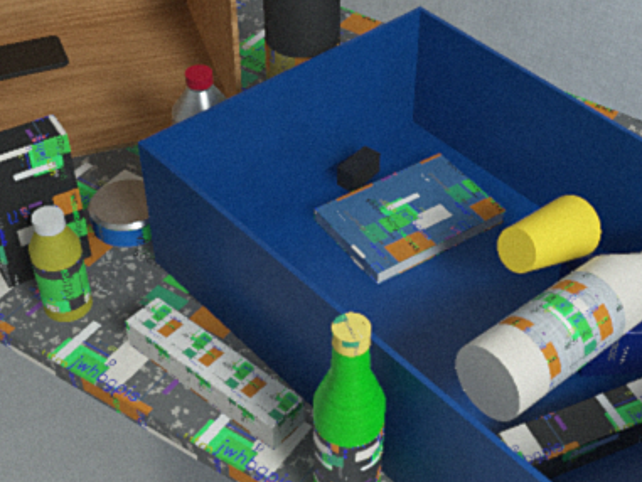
Work out how far point (x=0, y=113) is from the camera's viewpoint. (Unit: m) Round it. Return JSON.
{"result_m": 1.4}
Work out how far the bottle at (x=347, y=427) is from the camera's viewpoint. (Unit: m) Round it. Return JSON.
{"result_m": 0.9}
How far away from the viewer does point (x=223, y=236) sit? (Unit: m) Round it. Return JSON.
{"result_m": 1.1}
Which of the two, the can at (x=120, y=214) or the phone at (x=5, y=61), is further from the camera? Return JSON.
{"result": "phone"}
